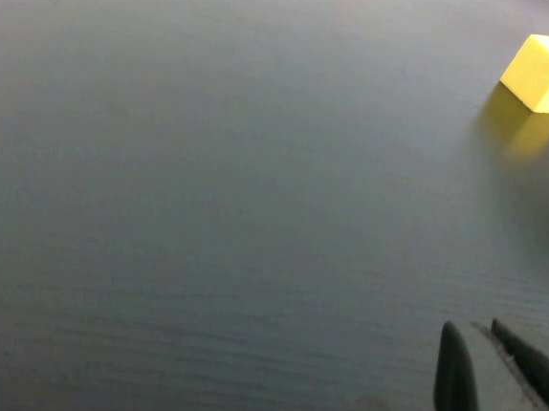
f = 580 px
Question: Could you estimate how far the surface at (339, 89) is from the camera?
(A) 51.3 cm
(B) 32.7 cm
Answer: (B)

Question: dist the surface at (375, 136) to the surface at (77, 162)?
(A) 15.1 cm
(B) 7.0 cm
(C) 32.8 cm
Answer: (A)

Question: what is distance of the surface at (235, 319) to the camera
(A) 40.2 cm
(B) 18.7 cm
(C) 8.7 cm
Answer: (B)

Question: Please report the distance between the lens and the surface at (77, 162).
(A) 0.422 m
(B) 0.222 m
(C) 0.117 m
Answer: (B)

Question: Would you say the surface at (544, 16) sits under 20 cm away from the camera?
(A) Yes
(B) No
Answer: (B)

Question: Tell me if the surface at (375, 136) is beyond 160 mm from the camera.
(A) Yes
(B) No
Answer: (A)

